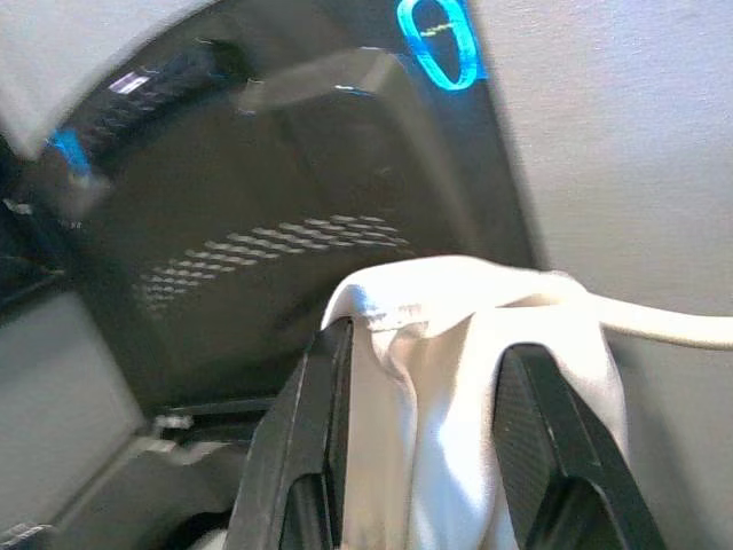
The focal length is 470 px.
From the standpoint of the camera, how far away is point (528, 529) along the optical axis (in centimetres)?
8.0

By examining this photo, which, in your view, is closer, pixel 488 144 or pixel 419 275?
pixel 419 275

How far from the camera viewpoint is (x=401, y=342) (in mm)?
101

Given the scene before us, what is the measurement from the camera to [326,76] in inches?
9.77

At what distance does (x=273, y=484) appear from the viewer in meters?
0.07

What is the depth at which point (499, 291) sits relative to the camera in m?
0.10

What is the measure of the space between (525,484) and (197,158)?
11.26 inches

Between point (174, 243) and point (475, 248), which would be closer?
point (475, 248)

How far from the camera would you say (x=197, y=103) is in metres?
0.29

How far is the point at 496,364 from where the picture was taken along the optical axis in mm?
91

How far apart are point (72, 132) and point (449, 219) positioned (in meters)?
0.30

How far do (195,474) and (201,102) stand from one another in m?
0.33

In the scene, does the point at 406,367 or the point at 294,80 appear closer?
the point at 406,367

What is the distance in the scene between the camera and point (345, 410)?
0.08 metres

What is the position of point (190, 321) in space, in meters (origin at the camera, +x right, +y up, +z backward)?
(-0.151, -0.044, -0.395)

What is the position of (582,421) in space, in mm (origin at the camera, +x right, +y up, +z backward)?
(35, -25, -76)

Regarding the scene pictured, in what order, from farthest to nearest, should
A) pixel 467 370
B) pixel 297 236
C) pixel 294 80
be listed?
pixel 297 236
pixel 294 80
pixel 467 370

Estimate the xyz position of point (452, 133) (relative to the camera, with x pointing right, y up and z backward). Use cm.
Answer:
(4.6, 7.3, -25.1)

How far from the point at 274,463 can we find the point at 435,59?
22.9 centimetres

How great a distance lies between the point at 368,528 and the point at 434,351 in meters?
0.04

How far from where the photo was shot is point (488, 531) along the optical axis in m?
0.10

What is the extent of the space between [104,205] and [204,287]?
99 millimetres

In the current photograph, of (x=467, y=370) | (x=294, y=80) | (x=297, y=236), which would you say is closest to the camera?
(x=467, y=370)
